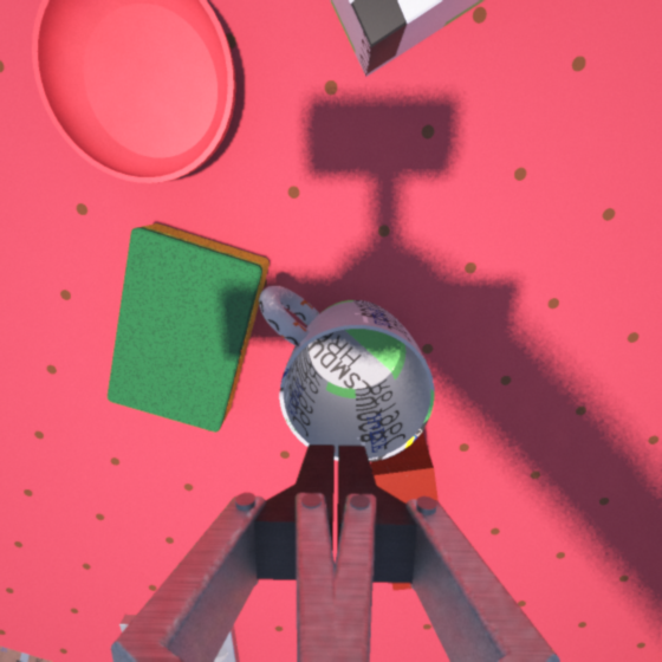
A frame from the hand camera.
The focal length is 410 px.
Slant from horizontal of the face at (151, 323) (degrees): 0
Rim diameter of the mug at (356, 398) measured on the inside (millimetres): 69
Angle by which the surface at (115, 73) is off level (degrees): 0
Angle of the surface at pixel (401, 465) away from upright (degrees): 0
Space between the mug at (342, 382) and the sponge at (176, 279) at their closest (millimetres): 7
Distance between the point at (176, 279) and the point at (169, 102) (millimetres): 89
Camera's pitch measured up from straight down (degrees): 20
